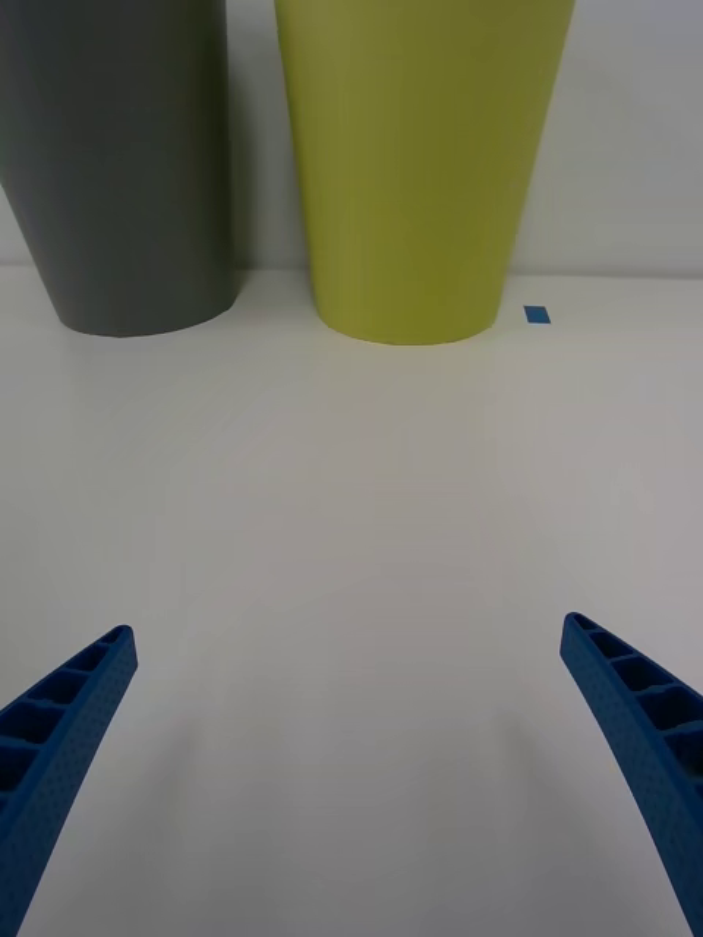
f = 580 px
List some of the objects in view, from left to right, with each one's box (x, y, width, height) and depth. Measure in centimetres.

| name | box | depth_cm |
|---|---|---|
| dark gray bin | [0, 0, 233, 335] | 37.5 |
| yellow-green bin | [275, 0, 299, 344] | 34.1 |
| blue square sticker | [524, 306, 27, 18] | 49.6 |

